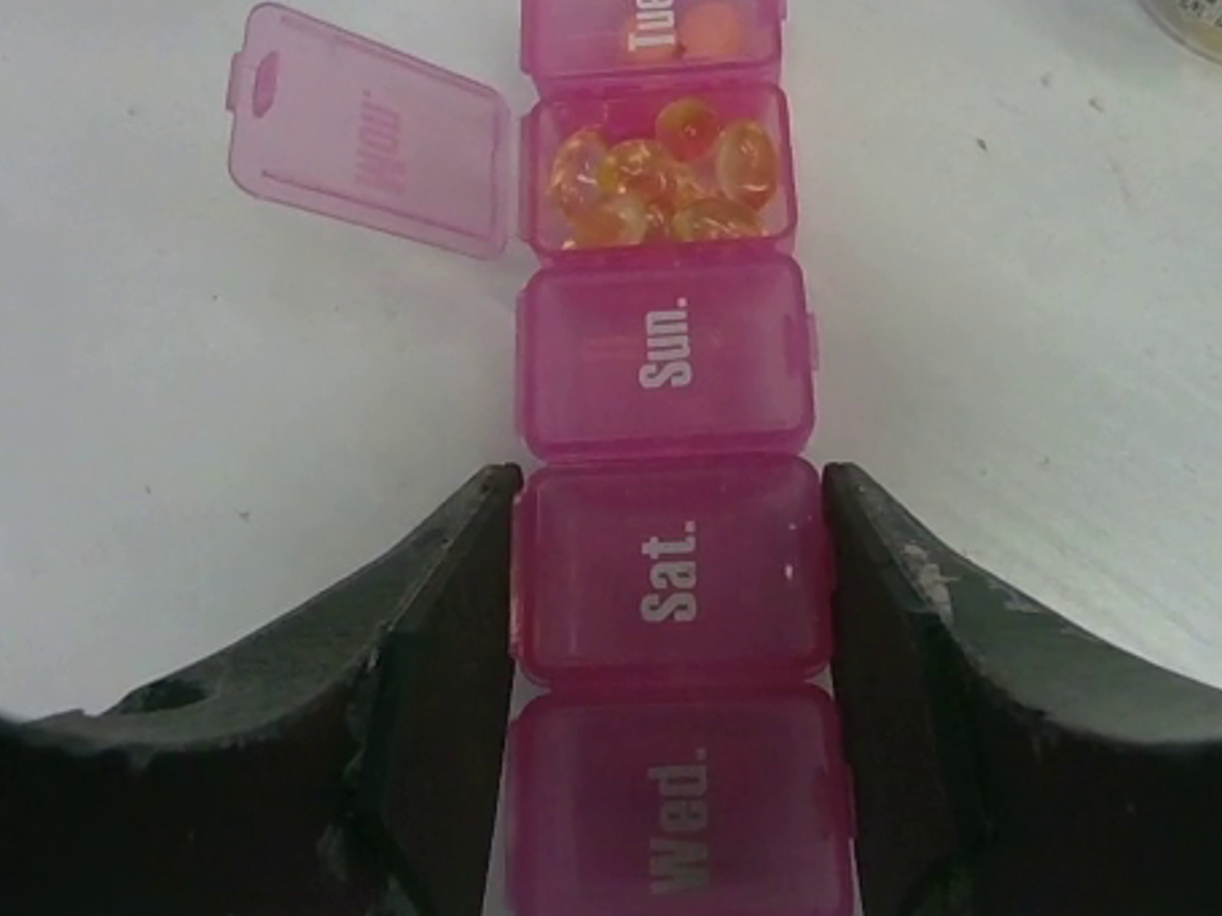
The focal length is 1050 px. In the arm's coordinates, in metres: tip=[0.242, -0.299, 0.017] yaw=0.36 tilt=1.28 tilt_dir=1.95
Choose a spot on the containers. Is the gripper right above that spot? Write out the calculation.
Containers: pixel (667, 355)
Going straight down, the gripper lands at: (670, 487)
Offset right in the picture ~ 0.001 m
Offset up in the picture ~ 0.014 m
Picture right, in the arm's axes = (cos(yaw), sin(yaw)) = (cos(0.36), sin(0.36)) = (0.936, 0.352)
Picture up, in the arm's axes = (-sin(yaw), cos(yaw)) = (-0.352, 0.936)
Move = offset right * picture right + offset up * picture up = 0.001 * (0.936, 0.352) + 0.014 * (-0.352, 0.936) = (-0.004, 0.013) m
Goal = tip + move = (0.242, -0.299) + (-0.004, 0.013) = (0.238, -0.286) m
Distance to move = sqrt((-0.004)**2 + 0.013**2) = 0.014 m
Lined up (within 0.02 m)? 0.014 < 0.02, so yes
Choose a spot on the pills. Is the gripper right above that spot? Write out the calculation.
Pills: pixel (659, 173)
Going straight down, the gripper lands at: (670, 487)
Offset right in the picture ~ 0.000 m
Offset up in the picture ~ 0.042 m
Picture right, in the arm's axes = (cos(yaw), sin(yaw)) = (cos(0.36), sin(0.36)) = (0.936, 0.352)
Picture up, in the arm's axes = (-sin(yaw), cos(yaw)) = (-0.352, 0.936)
Move = offset right * picture right + offset up * picture up = 0.000 * (0.936, 0.352) + 0.042 * (-0.352, 0.936) = (-0.015, 0.039) m
Goal = tip + move = (0.242, -0.299) + (-0.015, 0.039) = (0.227, -0.260) m
Distance to move = sqrt((-0.015)**2 + 0.039**2) = 0.042 m
Lined up (within 0.02 m)? 0.042 >= 0.02, so no
